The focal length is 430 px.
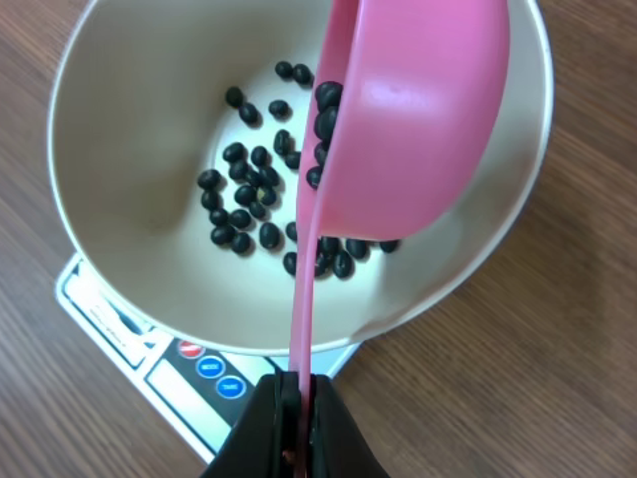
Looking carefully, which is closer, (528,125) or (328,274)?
(528,125)

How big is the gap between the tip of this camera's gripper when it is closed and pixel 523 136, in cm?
10.0

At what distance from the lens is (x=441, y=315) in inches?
8.55

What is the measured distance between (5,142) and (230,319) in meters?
0.244

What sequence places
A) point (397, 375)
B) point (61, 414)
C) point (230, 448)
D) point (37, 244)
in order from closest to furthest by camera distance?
point (230, 448)
point (397, 375)
point (61, 414)
point (37, 244)

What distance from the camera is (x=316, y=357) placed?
0.662 feet

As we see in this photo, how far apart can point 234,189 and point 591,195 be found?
0.174m

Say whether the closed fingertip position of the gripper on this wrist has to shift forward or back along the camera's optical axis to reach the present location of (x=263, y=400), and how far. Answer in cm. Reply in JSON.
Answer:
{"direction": "back", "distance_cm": 1.7}

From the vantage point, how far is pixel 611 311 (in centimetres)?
20.6

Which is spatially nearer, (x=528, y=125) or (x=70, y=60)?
(x=528, y=125)

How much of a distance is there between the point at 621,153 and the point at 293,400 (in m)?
0.217

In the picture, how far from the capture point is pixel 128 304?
0.437ft

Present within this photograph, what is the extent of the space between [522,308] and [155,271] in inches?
6.67

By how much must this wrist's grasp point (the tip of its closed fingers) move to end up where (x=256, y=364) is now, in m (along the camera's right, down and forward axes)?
(-0.025, 0.026, 0.111)

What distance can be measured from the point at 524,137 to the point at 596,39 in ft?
0.487

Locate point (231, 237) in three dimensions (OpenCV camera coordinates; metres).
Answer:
(-0.040, -0.001, 0.196)

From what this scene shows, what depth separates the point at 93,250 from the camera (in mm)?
144

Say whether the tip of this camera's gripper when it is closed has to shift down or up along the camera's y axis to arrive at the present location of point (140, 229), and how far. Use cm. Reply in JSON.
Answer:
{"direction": "up", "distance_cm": 3.9}

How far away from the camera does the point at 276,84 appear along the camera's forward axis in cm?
21.1

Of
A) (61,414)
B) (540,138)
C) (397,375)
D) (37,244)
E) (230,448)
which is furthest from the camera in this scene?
(37,244)

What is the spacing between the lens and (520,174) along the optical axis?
127mm

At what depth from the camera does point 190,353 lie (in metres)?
0.214

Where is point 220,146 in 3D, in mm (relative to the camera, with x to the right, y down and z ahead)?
(-48, -45, 209)

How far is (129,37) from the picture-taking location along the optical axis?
170 mm

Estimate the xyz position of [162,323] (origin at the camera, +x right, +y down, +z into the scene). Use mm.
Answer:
(-49, 26, 131)

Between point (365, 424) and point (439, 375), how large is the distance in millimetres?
44

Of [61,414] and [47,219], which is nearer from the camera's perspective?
[61,414]
